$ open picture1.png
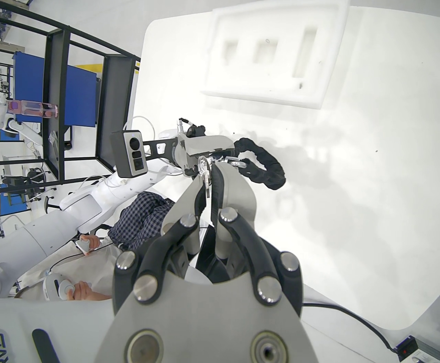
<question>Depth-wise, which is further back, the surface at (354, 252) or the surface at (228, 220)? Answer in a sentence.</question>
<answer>I think the surface at (354, 252).</answer>
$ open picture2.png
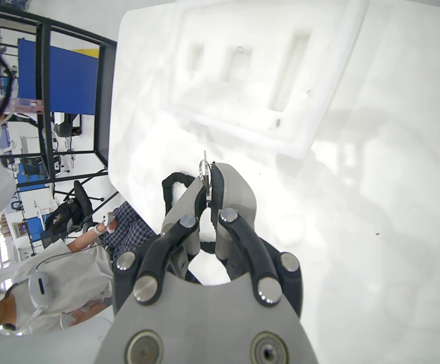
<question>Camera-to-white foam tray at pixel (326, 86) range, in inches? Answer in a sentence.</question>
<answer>It's about 7.2 in away.</answer>
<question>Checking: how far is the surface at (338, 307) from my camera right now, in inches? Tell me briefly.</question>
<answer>About 9.2 in.</answer>
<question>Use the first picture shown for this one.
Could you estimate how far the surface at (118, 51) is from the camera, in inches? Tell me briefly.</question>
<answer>Somewhere near 33.3 in.</answer>
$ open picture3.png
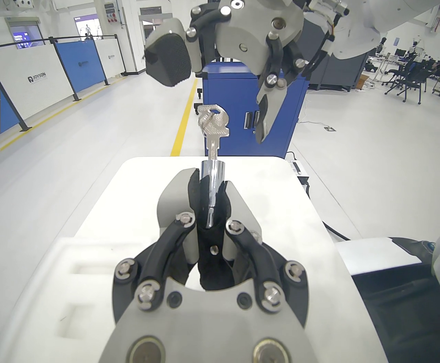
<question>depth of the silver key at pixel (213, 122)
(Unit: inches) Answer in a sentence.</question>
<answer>It's roughly 5.2 in from the lens.</answer>
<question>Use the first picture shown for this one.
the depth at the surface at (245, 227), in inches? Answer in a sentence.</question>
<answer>It's roughly 3.1 in from the lens.</answer>
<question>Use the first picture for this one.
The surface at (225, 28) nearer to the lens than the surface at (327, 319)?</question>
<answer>Yes.</answer>
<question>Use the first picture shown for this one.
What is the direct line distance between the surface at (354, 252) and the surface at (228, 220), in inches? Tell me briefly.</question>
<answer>About 16.2 in apart.</answer>
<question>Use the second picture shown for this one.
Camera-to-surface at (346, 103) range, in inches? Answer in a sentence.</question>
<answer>Its depth is about 7.9 in.</answer>
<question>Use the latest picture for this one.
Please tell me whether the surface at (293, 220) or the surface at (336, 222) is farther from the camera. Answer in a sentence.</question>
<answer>I'd go with the surface at (336, 222).</answer>
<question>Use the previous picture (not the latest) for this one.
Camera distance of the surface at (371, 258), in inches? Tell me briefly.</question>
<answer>Looks like 8.0 in.</answer>
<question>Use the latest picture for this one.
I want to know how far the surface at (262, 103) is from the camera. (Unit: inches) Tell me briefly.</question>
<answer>Estimated at 5.9 in.</answer>
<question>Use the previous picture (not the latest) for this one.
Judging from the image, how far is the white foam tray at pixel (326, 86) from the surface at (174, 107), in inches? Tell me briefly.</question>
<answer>Best guess: 10.7 in.</answer>
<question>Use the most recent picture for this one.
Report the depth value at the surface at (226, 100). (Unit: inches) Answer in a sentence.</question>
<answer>That's 38.6 in.</answer>
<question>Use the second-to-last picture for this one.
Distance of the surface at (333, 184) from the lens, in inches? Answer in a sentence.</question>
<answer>I'd say 8.8 in.</answer>
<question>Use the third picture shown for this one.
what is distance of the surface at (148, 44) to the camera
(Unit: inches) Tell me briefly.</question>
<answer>Depth: 4.7 in.</answer>
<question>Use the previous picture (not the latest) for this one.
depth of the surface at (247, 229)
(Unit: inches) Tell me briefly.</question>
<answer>Depth: 3.0 in.</answer>
